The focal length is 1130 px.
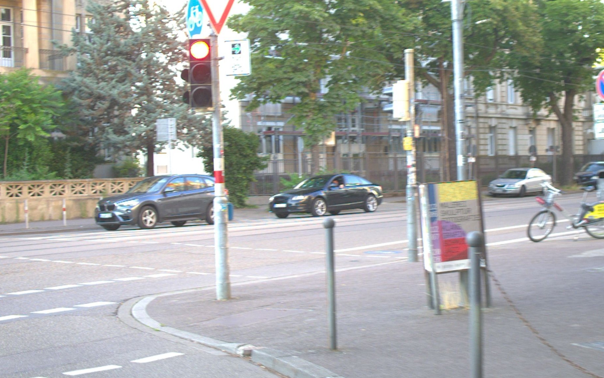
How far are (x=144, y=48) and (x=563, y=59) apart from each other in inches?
1088

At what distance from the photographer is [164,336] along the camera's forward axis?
1087 centimetres

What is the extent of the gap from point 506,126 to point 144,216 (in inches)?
1905

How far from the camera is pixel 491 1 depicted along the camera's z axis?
162 ft

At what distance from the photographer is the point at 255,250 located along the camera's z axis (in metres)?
22.4

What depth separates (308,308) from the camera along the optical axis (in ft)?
40.5

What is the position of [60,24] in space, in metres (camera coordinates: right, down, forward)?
(-10.02, -6.75, 46.76)

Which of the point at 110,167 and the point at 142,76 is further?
the point at 110,167

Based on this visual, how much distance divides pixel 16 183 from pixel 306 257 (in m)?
19.5

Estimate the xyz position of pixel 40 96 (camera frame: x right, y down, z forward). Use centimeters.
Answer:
(-909, -319, 3921)

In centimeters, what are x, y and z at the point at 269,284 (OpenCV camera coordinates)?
(-45, 132, 1576)

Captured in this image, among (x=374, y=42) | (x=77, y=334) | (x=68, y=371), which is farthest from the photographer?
(x=374, y=42)

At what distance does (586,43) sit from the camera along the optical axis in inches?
2244

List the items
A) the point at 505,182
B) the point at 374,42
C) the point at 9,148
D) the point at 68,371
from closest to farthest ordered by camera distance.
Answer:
the point at 68,371
the point at 9,148
the point at 374,42
the point at 505,182

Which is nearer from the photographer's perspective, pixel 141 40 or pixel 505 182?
pixel 141 40

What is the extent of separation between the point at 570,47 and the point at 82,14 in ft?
80.4

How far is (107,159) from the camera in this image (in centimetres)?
4416

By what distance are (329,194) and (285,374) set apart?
97.4 ft

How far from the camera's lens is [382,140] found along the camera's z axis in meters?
65.6

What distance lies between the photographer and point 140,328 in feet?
37.9

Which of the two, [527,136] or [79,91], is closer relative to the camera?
[79,91]

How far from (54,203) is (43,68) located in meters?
7.30

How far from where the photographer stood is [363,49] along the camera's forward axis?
153 feet
